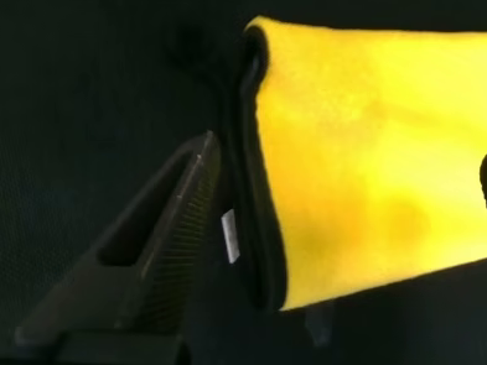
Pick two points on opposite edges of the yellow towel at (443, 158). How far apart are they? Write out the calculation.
Physical span: about 13.5 cm
Edge pixels: (419, 33), (464, 262)
Span in pixels = sqrt((464 - 419)^2 + (262 - 33)^2) = 233 px
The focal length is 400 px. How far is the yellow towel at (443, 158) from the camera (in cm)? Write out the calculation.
Depth = focal length * physical span / span in pixels = 400 * 13.5 / 233 = 23.2 cm
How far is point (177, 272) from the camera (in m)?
0.092
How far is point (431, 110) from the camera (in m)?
0.228
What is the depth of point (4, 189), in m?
0.173
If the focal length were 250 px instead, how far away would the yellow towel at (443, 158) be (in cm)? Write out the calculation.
Depth = focal length * physical span / span in pixels = 250 * 13.5 / 233 = 14.5 cm
